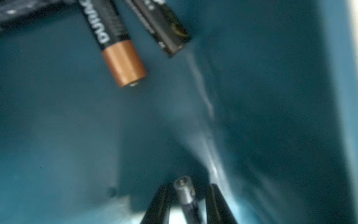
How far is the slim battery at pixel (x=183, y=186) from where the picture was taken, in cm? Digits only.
9
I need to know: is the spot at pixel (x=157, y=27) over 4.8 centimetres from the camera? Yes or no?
yes
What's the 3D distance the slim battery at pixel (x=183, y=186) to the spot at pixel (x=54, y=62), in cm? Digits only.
8
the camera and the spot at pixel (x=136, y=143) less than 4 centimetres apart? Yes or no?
no
